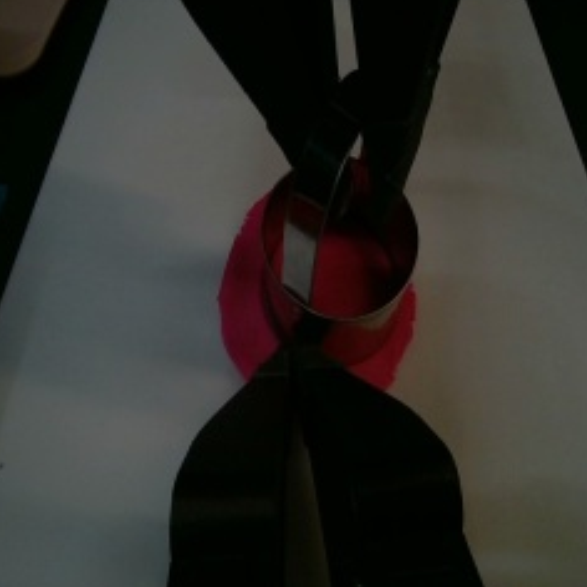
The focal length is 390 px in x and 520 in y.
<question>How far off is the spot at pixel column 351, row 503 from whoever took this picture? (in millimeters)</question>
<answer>72 mm</answer>
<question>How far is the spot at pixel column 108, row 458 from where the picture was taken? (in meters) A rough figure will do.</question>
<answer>0.14 m</answer>
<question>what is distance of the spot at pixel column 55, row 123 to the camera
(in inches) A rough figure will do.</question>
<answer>8 in</answer>
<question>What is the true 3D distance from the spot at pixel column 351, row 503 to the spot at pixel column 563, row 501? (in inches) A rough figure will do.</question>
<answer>4 in</answer>
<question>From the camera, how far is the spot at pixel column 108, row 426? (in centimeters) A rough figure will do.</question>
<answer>15 cm</answer>
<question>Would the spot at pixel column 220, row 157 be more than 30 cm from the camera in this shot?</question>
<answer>No</answer>
